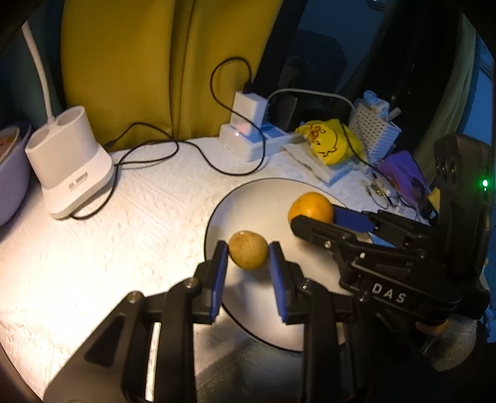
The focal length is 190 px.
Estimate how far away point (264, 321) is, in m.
0.119
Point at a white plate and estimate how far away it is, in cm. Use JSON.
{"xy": [257, 206], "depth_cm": 19.0}
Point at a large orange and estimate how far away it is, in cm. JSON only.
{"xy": [312, 205], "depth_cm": 15.2}
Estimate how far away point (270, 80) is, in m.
0.300
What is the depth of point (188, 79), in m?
0.196
